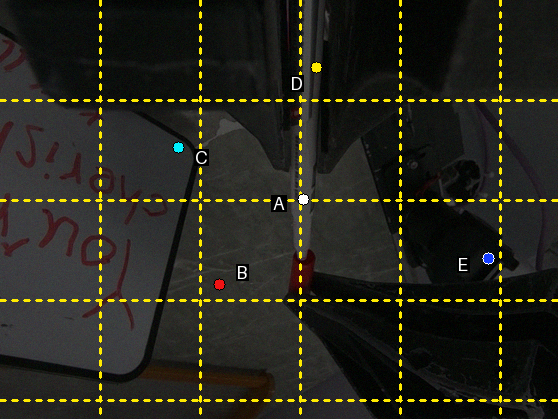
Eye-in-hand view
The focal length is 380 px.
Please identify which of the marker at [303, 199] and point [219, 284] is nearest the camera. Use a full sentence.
Weighing the marker at [303, 199] against point [219, 284] for camera distance, the nearer is the marker at [303, 199].
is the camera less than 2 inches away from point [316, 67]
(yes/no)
no
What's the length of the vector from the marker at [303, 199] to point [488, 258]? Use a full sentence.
The real-world distance between the marker at [303, 199] and point [488, 258] is approximately 12.7 inches.
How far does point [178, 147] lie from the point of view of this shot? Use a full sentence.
From the lens, point [178, 147] is about 13.6 inches away.
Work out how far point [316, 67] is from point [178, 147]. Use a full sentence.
The distance of point [316, 67] from point [178, 147] is about 10.0 inches.
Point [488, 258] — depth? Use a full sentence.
The distance from the camera to point [488, 258] is 15.4 inches.
